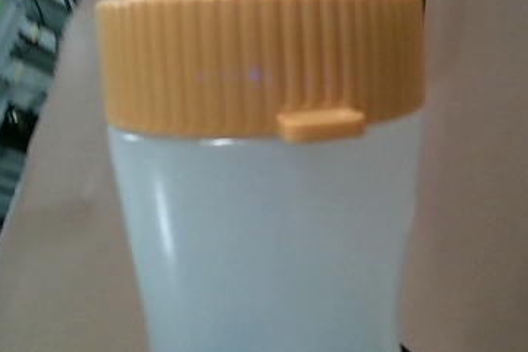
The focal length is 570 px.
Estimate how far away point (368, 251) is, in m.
0.09
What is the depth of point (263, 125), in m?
0.08
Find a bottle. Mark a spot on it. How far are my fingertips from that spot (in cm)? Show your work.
Where the fingertips would meet: pixel (309, 332), depth ≈ 16.4 cm
Bottle: pixel (267, 255), depth ≈ 8.1 cm
Forward = object depth − fingertip depth = 8.1 − 16.4 = -8.3 cm
Right of the fingertips ≈ -0.1 cm
Down from the fingertips ≈ -4.1 cm
Total distance = √(forward² + right² + down²) = √((-8.3)² + (-0.1)² + (-4.1)²) = 9.3 cm
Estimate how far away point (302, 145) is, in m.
0.08
